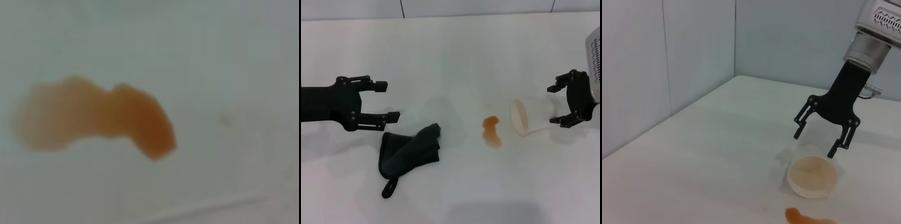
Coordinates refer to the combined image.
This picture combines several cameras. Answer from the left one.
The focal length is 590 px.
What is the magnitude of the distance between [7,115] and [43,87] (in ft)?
0.070

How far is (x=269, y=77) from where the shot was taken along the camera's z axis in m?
0.305

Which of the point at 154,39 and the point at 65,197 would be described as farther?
the point at 154,39

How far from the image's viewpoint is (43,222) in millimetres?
233

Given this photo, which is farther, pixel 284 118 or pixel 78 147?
pixel 284 118

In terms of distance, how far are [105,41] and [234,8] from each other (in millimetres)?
79

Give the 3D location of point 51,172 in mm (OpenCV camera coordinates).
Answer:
(-40, 25, 242)

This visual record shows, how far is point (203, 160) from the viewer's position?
10.68 inches

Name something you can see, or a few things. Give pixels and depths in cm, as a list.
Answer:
- blotch [98,118]: 25.9 cm

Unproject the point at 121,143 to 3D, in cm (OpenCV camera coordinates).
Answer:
(-1.2, 1.4, 25.9)

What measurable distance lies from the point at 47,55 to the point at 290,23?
0.140 meters

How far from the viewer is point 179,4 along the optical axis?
0.303m

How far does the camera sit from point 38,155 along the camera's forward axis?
0.242 metres

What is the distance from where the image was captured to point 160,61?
284 mm

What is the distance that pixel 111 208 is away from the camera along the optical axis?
0.804ft

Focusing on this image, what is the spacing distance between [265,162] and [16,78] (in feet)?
0.398

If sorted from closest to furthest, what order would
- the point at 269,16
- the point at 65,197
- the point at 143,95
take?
the point at 65,197 < the point at 143,95 < the point at 269,16

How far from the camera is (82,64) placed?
10.50 inches
